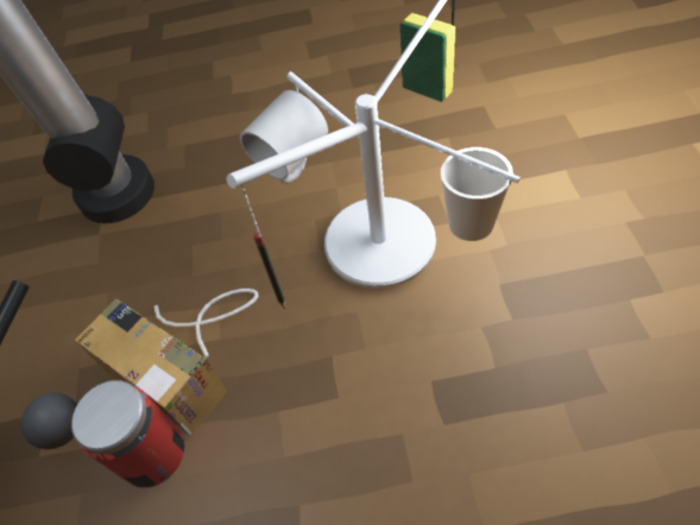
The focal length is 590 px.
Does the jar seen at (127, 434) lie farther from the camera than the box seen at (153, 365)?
nope

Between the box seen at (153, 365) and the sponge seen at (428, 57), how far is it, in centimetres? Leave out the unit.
48.9

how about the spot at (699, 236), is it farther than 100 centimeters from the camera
nope

